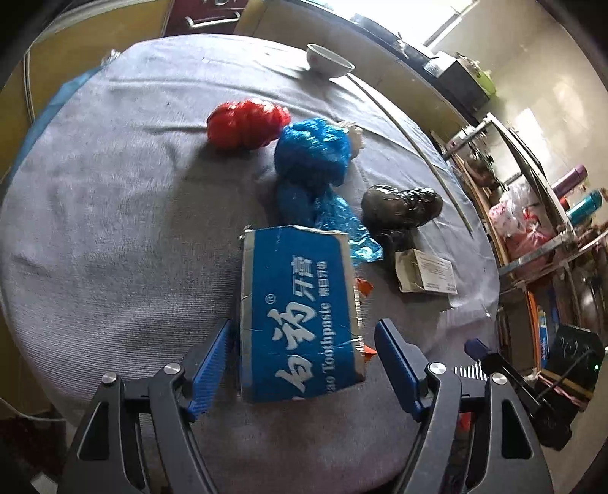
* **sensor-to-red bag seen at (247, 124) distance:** 0.168 meters
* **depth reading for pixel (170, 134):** 0.170 meters
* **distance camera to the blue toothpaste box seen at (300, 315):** 0.108 meters
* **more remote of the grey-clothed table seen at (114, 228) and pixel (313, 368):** the grey-clothed table seen at (114, 228)
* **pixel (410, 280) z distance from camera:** 0.214 meters
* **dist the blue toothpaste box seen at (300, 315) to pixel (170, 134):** 0.200 meters
